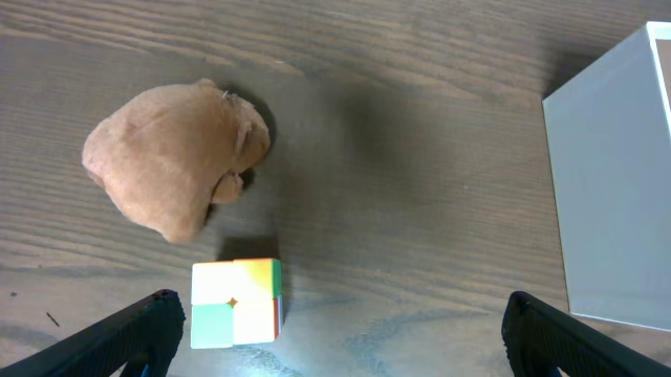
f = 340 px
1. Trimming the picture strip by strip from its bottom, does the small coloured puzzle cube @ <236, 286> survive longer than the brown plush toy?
no
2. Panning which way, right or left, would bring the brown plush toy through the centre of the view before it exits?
left
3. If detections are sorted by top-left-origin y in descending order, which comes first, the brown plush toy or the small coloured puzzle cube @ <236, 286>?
the small coloured puzzle cube
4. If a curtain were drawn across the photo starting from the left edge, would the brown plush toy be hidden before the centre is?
yes
